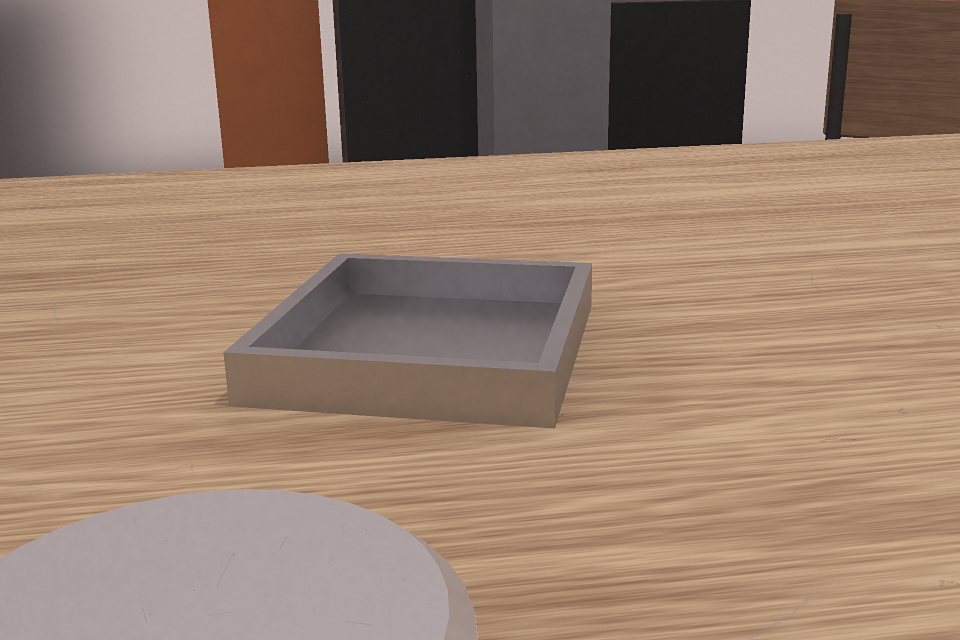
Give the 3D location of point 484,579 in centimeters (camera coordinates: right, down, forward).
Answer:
(0.1, 5.5, 22.4)

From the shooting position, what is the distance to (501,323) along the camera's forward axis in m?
0.367

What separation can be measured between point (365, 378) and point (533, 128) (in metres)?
1.602

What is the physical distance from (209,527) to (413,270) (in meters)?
0.223

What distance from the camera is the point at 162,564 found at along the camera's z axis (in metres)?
0.167

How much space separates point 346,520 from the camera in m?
0.179

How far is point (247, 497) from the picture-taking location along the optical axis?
18.8cm

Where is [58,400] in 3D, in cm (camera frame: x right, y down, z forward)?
(-12.7, 2.4, 31.8)

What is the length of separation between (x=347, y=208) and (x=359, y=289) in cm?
15.6

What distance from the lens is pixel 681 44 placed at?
3.297 m

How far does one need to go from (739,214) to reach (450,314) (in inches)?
8.10

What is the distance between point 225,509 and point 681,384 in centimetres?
17.4

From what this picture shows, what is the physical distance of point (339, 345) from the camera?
0.349m

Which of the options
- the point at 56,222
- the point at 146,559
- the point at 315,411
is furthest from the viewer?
the point at 56,222

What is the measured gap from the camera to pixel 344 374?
0.985ft

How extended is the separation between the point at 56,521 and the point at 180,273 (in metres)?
0.205

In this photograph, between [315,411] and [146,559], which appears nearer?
[146,559]

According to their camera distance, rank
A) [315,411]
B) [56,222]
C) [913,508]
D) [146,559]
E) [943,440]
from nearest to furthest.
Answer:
[146,559]
[913,508]
[943,440]
[315,411]
[56,222]

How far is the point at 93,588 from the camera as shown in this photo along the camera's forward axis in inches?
6.36

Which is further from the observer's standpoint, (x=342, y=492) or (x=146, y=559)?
(x=342, y=492)

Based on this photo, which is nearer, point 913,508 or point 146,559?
point 146,559

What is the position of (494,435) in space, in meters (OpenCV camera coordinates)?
(0.004, 0.032, 0.290)

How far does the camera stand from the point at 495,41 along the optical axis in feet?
5.894
